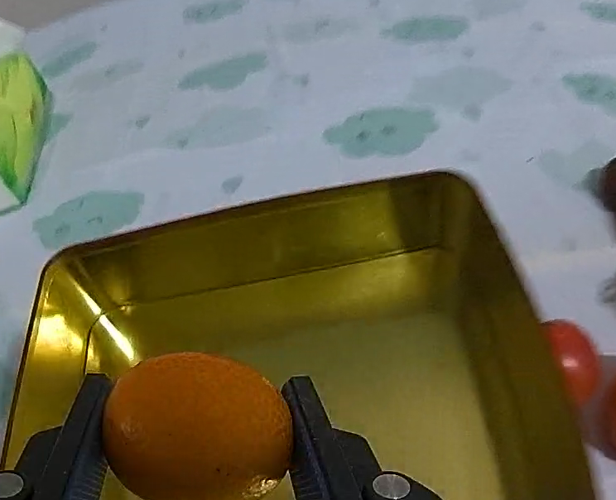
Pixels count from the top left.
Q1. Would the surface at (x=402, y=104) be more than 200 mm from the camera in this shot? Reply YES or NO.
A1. YES

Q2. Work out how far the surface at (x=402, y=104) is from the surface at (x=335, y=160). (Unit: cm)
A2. 6.4 cm

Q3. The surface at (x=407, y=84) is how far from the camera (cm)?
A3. 31.4 cm

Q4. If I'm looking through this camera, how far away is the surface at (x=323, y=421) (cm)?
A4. 9.5 cm

